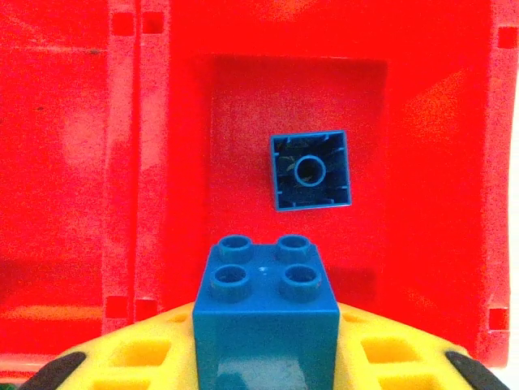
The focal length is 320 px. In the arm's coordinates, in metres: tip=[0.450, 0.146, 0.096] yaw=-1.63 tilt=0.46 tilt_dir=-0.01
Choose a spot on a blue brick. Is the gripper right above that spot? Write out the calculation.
Blue brick: pixel (265, 312)
Going straight down, the gripper lands at: (261, 319)
Offset right in the image: about 0.001 m
Offset up in the image: about 0.011 m
Image right, in the arm's axes = (cos(yaw), sin(yaw)) = (cos(-1.63), sin(-1.63)) = (-0.059, -0.998)
Image up, in the arm's axes = (-sin(yaw), cos(yaw)) = (0.998, -0.059)
Move = offset right * image right + offset up * image up = 0.001 * (-0.059, -0.998) + 0.011 * (0.998, -0.059) = (0.011, -0.002) m
Target = tip + move = (0.450, 0.146) + (0.011, -0.002) = (0.461, 0.144) m
Length of the move = sqrt(0.011^2 + (-0.002)^2) = 0.011 m
Lined up (within 0.02 m)? 0.011 < 0.02, so yes
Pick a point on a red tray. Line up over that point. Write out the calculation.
Red tray: pixel (143, 107)
Going straight down, the gripper lands at: (261, 319)
Offset right in the image: about -0.037 m
Offset up in the image: about 0.064 m
Image right, in the arm's axes = (cos(yaw), sin(yaw)) = (cos(-1.63), sin(-1.63)) = (-0.059, -0.998)
Image up, in the arm's axes = (-sin(yaw), cos(yaw)) = (0.998, -0.059)
Move = offset right * image right + offset up * image up = -0.037 * (-0.059, -0.998) + 0.064 * (0.998, -0.059) = (0.066, 0.033) m
Target = tip + move = (0.450, 0.146) + (0.066, 0.033) = (0.516, 0.179) m
Length of the move = sqrt(0.066^2 + 0.033^2) = 0.074 m
Lined up before the move (within 0.02 m)? 0.074 >= 0.02, so no
